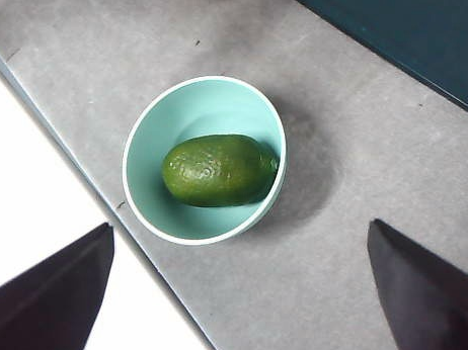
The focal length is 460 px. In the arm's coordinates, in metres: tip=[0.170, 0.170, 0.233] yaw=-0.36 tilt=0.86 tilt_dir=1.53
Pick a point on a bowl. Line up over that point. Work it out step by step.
Bowl: pixel (148, 196)
Where the gripper would land: (346, 297)
Error right in the image ≈ -0.127 m
Error up in the image ≈ 0.065 m
Image right, in the arm's axes = (cos(yaw), sin(yaw)) = (cos(-0.36), sin(-0.36)) = (0.936, -0.352)
Image up, in the arm's axes = (-sin(yaw), cos(yaw)) = (0.352, 0.936)
Move = error right × image right + error up × image up = -0.127 × (0.936, -0.352) + 0.065 × (0.352, 0.936) = (-0.096, 0.106) m
Target = tip + move = (0.170, 0.170) + (-0.096, 0.106) = (0.074, 0.276) m
Distance to move = √((-0.096)² + 0.106²) = 0.143 m
Lined up before moving (within 0.02 m)? 0.143 ≥ 0.02, so no
